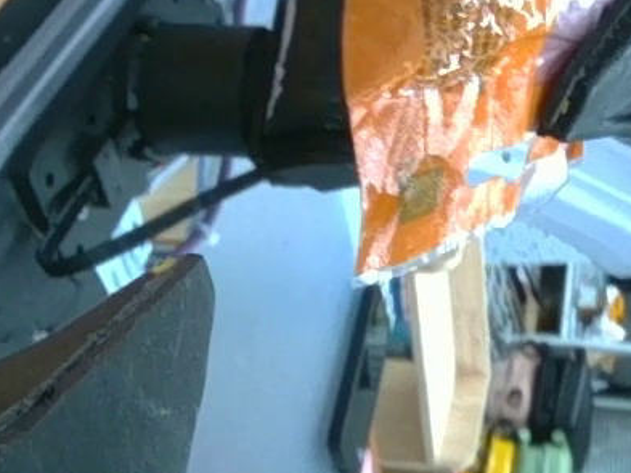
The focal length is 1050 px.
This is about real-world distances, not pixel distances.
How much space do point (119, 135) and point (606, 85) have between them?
337 millimetres

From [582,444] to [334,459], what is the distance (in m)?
3.26

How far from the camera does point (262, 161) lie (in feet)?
1.51

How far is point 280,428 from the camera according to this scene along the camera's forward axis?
29.85 inches

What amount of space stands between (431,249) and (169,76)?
33.0cm

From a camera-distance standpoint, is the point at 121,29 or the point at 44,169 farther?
the point at 121,29

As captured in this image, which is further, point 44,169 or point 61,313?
point 61,313

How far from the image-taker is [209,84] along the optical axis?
0.47 m

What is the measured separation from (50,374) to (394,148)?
0.229ft

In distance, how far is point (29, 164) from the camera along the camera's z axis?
422 mm

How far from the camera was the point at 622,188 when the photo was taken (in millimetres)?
517

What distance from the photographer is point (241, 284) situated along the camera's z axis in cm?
65.8

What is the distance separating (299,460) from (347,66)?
68.3cm

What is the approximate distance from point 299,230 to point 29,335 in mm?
342

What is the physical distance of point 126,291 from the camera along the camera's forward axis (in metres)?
0.13

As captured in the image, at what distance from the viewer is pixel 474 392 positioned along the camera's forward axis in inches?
66.22

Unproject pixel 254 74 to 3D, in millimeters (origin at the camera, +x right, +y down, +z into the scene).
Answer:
(-26, -72, 465)

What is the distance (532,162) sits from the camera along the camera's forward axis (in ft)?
0.57

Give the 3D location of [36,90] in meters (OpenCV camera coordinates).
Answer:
(-0.109, -0.059, 0.425)

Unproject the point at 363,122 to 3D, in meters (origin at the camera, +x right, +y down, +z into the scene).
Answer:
(0.007, -0.017, 0.155)
